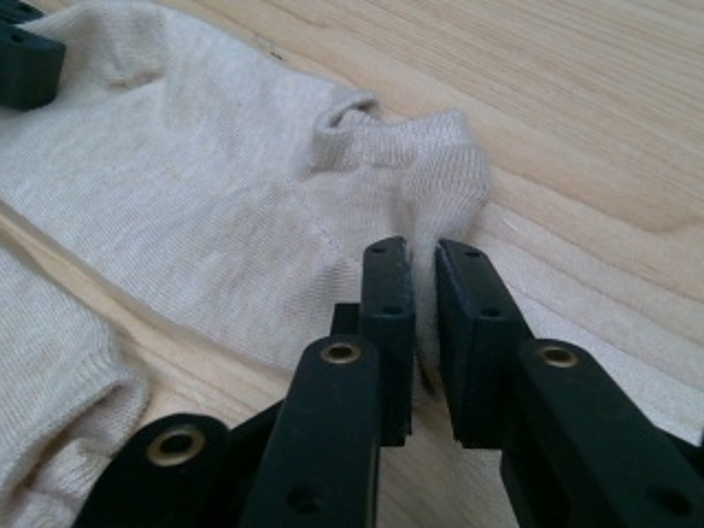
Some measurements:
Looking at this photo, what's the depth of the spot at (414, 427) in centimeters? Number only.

9.4

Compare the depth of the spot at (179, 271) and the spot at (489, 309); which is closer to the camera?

spot at (489, 309)

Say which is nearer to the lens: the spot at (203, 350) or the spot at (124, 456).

spot at (124, 456)

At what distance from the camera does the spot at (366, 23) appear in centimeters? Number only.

16.5

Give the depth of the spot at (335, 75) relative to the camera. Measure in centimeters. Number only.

15.4

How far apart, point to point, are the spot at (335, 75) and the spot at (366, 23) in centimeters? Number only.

2.8

